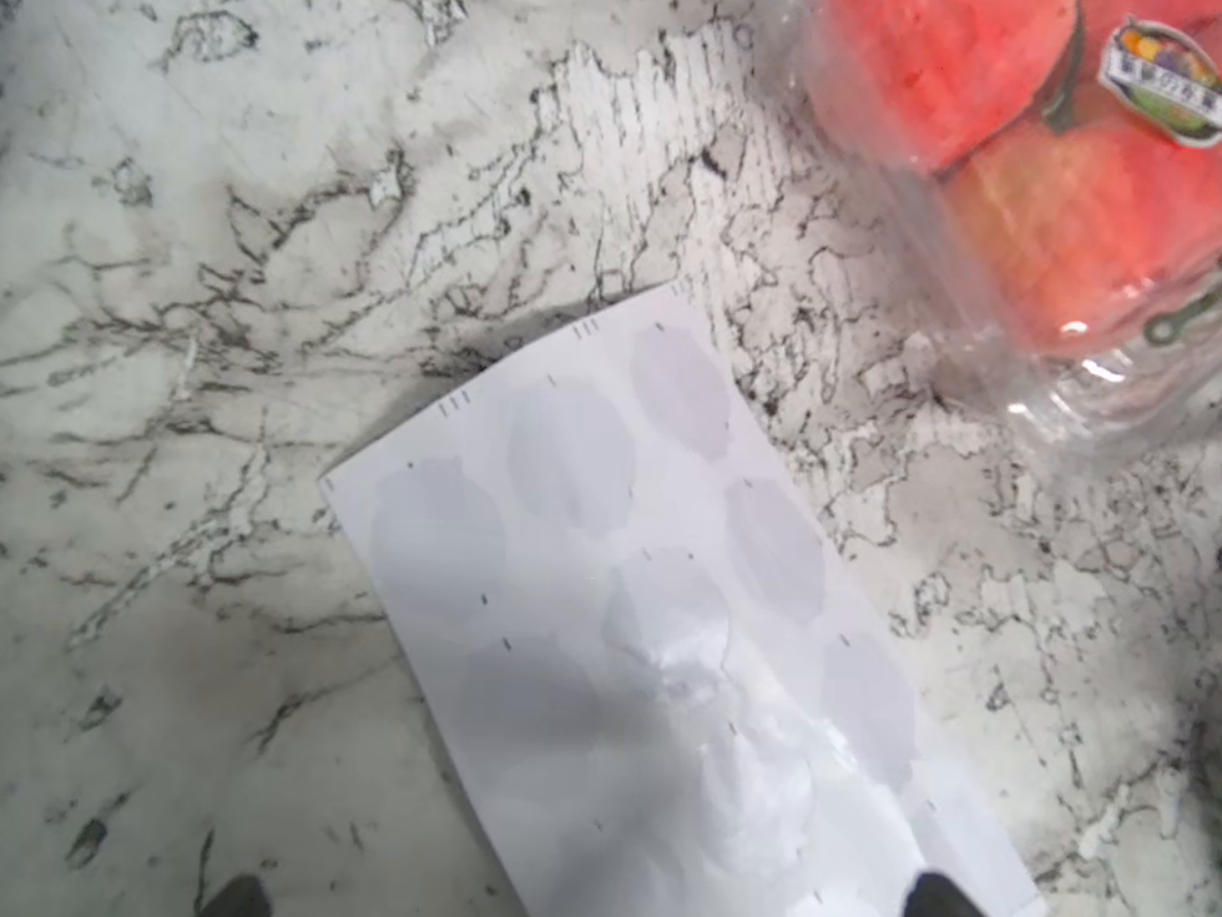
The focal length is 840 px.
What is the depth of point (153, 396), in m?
0.126
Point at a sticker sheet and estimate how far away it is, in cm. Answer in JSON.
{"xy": [641, 665], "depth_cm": 13.3}
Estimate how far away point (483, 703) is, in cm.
12.4
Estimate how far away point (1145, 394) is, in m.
0.126
